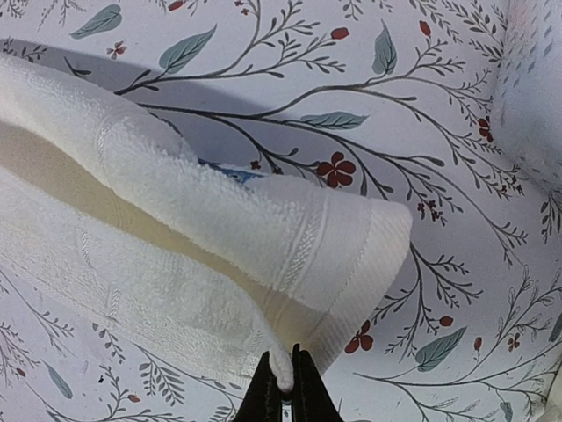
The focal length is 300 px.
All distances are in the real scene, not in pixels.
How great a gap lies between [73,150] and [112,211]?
1.42 inches

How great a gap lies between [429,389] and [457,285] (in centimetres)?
6.1

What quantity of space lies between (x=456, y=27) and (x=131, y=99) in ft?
0.58

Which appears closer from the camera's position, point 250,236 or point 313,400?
point 313,400

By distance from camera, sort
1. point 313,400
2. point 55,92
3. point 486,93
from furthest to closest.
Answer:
point 486,93 > point 55,92 > point 313,400

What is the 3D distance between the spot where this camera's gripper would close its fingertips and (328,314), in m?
0.04

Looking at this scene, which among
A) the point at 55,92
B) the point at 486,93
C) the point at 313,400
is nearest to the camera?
the point at 313,400

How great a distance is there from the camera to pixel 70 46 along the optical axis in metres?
0.12

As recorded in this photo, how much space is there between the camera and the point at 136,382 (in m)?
0.12

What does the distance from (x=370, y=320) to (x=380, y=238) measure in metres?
0.04

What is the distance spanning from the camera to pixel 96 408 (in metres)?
0.12

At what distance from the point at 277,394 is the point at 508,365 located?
0.16 metres

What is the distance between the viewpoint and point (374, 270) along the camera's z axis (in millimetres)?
121

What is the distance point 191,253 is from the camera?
121 millimetres

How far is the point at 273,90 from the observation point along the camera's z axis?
125 mm

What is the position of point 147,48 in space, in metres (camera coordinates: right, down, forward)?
(-0.066, -0.078, 0.122)

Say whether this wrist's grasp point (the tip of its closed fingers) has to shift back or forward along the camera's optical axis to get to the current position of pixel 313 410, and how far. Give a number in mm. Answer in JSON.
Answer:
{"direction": "back", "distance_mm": 34}

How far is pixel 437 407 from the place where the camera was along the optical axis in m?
0.13

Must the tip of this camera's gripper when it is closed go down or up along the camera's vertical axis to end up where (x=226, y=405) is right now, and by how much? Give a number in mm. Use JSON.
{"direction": "down", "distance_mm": 45}

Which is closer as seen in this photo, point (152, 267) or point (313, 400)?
point (313, 400)

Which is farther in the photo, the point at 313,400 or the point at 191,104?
the point at 191,104

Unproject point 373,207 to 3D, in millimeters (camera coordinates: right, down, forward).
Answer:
(38, 0, 121)

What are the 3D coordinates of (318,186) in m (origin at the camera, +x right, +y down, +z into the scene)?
(0.015, -0.009, 0.122)

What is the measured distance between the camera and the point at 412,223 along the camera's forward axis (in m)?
0.13

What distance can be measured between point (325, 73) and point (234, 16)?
54mm

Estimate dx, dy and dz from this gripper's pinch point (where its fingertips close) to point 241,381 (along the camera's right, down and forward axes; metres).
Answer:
(-0.021, 0.028, 0.030)

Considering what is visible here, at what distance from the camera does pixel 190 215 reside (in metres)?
0.12
